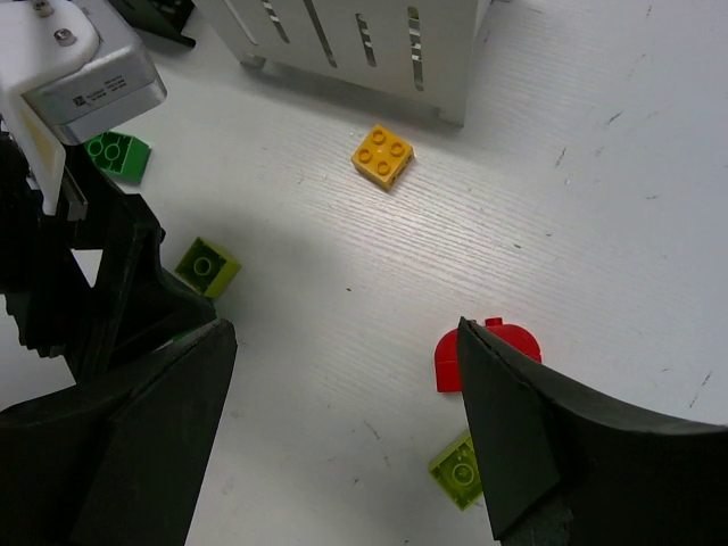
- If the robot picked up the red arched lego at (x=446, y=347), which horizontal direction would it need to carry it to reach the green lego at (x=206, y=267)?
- left
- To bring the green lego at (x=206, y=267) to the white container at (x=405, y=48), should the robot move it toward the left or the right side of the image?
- right
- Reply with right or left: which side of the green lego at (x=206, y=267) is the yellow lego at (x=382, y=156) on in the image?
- right
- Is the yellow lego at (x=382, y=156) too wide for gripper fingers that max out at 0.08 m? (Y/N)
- N
